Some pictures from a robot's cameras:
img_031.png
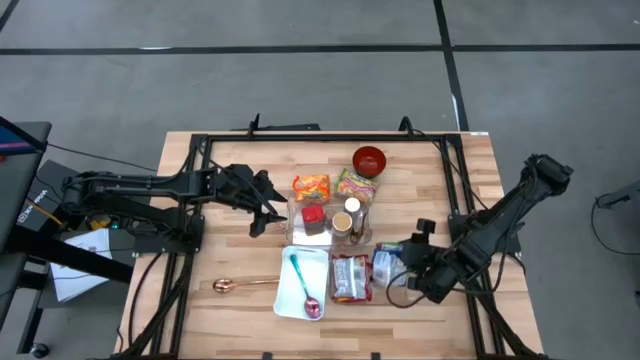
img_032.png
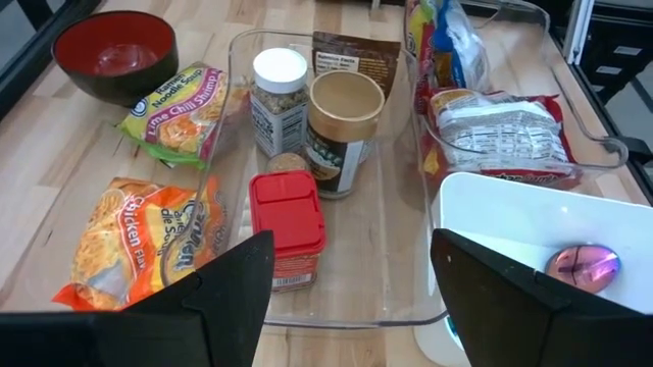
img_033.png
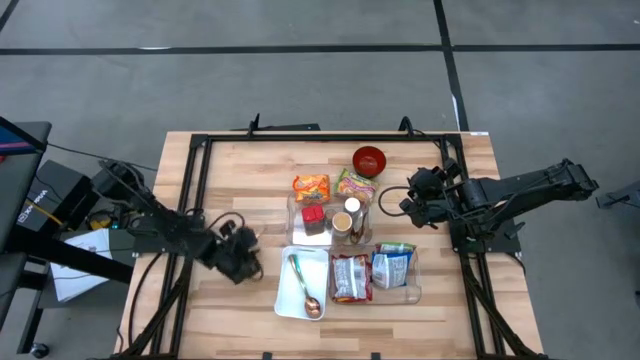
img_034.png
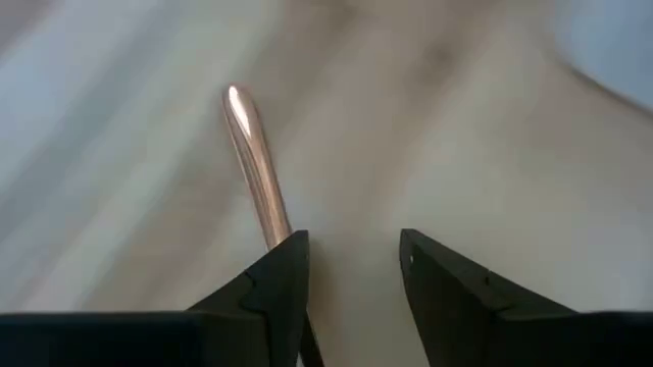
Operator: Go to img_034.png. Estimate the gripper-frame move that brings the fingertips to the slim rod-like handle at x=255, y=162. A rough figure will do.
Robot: 4 cm to the left, 2 cm up and 2 cm forward in the gripper frame.
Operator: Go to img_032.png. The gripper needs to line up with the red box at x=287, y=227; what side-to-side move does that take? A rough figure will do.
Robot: Close to 4 cm to the left.
